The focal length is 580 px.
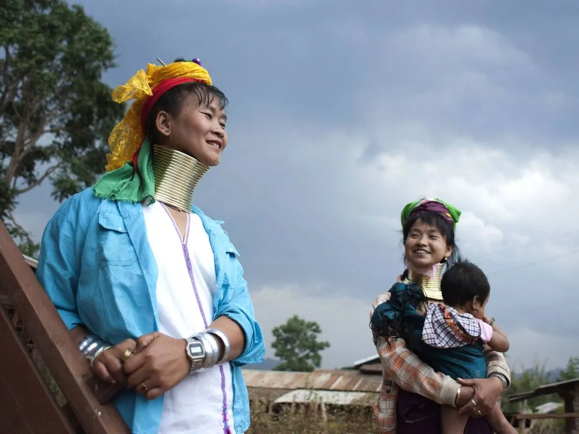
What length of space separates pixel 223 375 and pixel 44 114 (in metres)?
15.7

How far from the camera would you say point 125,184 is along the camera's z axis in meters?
2.32

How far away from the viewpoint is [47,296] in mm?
1790

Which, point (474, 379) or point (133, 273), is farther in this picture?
point (474, 379)

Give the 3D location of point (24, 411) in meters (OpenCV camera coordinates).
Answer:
(-0.76, 0.56, 1.66)

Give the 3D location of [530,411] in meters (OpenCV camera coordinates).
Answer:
(6.59, 5.32, 15.82)

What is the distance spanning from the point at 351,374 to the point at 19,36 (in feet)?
38.2

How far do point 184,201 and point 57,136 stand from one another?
15104 mm

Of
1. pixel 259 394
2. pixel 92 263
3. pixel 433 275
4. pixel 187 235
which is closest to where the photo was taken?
pixel 92 263

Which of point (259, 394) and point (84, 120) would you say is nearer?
point (259, 394)

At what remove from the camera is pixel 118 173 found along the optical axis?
240 centimetres

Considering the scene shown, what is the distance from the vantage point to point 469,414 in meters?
2.72

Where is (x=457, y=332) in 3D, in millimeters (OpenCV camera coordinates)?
(782, 539, 2693)

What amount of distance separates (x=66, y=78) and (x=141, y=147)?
566 inches

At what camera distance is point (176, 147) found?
253 centimetres

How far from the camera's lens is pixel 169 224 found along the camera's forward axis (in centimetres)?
233

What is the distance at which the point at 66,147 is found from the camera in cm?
1602

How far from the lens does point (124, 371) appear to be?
5.80 ft

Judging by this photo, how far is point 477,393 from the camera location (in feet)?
8.73

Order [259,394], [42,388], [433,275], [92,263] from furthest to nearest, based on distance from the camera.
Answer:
[259,394] > [433,275] > [92,263] > [42,388]

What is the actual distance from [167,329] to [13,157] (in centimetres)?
1533

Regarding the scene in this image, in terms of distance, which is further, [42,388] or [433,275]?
[433,275]

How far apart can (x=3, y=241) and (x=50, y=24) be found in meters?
14.7
